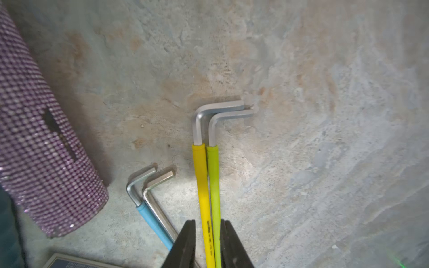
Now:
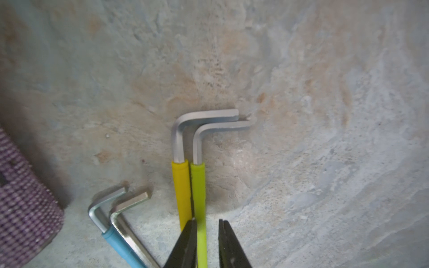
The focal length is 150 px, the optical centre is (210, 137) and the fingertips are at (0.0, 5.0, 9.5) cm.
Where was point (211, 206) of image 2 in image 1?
[223, 183]
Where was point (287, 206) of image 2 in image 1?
[288, 183]
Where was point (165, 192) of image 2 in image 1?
[185, 172]
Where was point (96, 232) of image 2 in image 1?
[130, 207]
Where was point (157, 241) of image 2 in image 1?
[179, 215]
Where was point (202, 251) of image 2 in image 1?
[217, 224]
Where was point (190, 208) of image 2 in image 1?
[206, 185]
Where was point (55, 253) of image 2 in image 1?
[97, 226]
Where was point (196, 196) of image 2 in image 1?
[211, 174]
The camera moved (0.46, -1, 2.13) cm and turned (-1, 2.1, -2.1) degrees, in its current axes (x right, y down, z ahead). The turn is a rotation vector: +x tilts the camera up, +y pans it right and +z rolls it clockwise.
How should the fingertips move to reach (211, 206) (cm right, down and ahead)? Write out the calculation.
Match in image 1: (223, 183)
Lens distortion: small
With the camera's turn undone = (223, 183) rotated by (1, -2.1, 2.1) degrees = (216, 180)
Disparity in y = 180 - 206 = -26 px
Pixels from centre = 180 - 137 = 43 px
Depth = (focal length * move down - pixels from centre * move ahead) / disparity = (150 * (-1) - 43 * 2.13) / (-26) = (-150 - 91.59) / (-26) = -241.59 / (-26) = 9.3 cm
Right of the camera: about 0.1 cm
Down from the camera: about 4.0 cm
From the fingertips = (right, down, depth) - fingertips = (0.1, 4.0, 9.3) - (0.0, 5.0, 9.5) = (0.1, -1.0, -0.2) cm
Between the fingers? maybe
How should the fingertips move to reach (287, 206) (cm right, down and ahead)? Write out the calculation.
Match in image 1: (288, 183)
Lens distortion: small
With the camera's turn undone = (288, 183) rotated by (1, -2.1, 2.1) degrees = (279, 182)
Disparity in y = 182 - 206 = -24 px
Pixels from centre = 182 - 137 = 45 px
Depth = (focal length * move down - pixels from centre * move ahead) / disparity = (150 * (-1) - 45 * 2.13) / (-24) = (-150 - 95.85) / (-24) = -245.85 / (-24) = 10.2 cm
Right of the camera: about 5.2 cm
Down from the camera: about 4.4 cm
From the fingertips = (right, down, depth) - fingertips = (5.2, 4.4, 10.2) - (0.0, 5.0, 9.5) = (5.2, -0.6, 0.7) cm
Between the fingers? no
